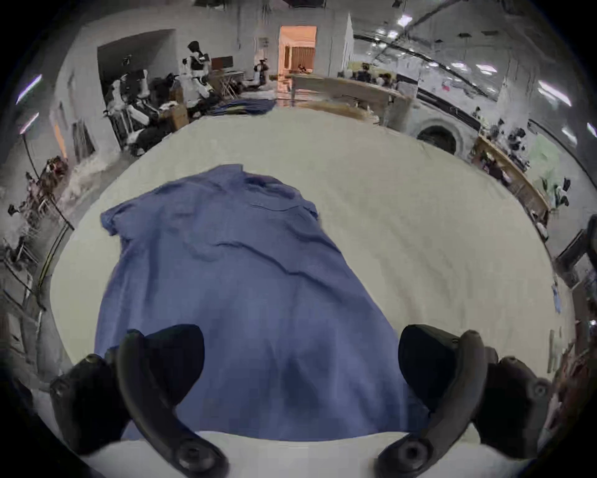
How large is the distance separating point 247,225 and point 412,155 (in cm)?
58.1

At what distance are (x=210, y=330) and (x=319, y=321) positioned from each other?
0.110 metres

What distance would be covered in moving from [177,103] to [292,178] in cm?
286.6

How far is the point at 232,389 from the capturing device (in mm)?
118

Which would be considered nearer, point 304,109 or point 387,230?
point 387,230

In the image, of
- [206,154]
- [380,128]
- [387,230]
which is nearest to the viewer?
[387,230]

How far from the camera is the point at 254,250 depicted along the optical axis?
7.97 inches

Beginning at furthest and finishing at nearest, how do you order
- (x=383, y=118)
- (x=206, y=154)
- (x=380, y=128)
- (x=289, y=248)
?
(x=383, y=118) > (x=380, y=128) > (x=206, y=154) > (x=289, y=248)

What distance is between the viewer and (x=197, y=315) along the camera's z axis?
0.506 ft

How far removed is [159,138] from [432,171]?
8.612 ft

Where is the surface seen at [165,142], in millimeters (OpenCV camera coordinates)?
(-452, -329, 428)

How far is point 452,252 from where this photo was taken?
0.237m

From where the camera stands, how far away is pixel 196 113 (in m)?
2.253

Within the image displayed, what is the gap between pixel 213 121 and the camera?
525 millimetres

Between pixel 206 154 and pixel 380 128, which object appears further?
pixel 380 128

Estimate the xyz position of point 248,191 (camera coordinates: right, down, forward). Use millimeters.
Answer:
(-77, -73, 258)

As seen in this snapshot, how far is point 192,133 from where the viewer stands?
457 millimetres

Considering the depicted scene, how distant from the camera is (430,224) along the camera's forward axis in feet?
0.893

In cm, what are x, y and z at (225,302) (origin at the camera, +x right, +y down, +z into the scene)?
(-7.6, 6.4, 16.6)

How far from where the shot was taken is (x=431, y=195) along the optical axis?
1.088 ft

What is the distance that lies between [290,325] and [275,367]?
0.145ft

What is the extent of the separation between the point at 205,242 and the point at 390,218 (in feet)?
0.923

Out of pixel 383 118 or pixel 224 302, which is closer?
pixel 224 302
